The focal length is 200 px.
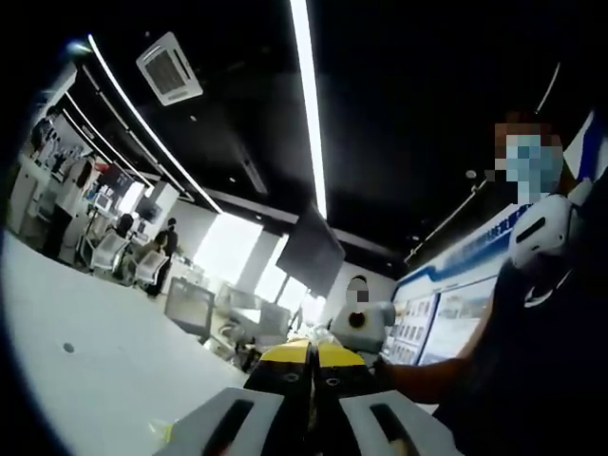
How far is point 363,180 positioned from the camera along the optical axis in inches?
102.37

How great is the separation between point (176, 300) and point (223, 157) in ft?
9.75

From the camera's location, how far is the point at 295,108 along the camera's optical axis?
186.7 centimetres

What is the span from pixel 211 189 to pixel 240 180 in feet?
3.56

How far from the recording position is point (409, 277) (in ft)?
11.57

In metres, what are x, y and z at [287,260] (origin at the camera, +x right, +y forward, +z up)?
(-0.119, 0.876, -0.051)

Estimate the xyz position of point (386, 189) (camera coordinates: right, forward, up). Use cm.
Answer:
(99.9, 259.3, 83.3)

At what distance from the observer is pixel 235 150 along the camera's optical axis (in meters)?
2.91

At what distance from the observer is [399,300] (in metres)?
3.56

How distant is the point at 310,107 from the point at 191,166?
3830 millimetres

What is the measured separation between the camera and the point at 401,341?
2.59 meters

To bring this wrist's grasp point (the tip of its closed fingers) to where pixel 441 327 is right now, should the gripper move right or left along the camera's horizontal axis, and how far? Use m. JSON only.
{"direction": "right", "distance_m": 1.379}

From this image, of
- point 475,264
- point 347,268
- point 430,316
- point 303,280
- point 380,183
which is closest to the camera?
point 303,280

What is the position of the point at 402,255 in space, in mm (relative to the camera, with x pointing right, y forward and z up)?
(1720, 3680, -114)

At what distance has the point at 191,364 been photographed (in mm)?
559

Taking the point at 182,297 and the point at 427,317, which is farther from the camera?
the point at 427,317

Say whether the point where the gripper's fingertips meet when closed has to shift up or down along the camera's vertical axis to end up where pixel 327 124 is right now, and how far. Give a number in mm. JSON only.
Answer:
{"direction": "up", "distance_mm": 1454}

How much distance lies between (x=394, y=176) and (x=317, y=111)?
4.567 ft

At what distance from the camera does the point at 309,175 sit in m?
3.04

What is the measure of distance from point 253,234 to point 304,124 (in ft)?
11.75

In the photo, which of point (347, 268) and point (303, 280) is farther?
point (347, 268)

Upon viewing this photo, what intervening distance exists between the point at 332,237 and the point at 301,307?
3.260ft

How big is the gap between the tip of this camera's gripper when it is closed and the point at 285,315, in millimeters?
1093

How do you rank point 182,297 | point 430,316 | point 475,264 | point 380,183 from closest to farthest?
point 182,297 < point 475,264 < point 430,316 < point 380,183

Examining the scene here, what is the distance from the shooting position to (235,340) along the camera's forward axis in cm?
204.9

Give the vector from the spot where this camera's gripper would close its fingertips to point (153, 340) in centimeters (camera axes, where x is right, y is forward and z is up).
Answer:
(-62.1, 40.4, -30.3)

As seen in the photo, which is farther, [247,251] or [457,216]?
[247,251]
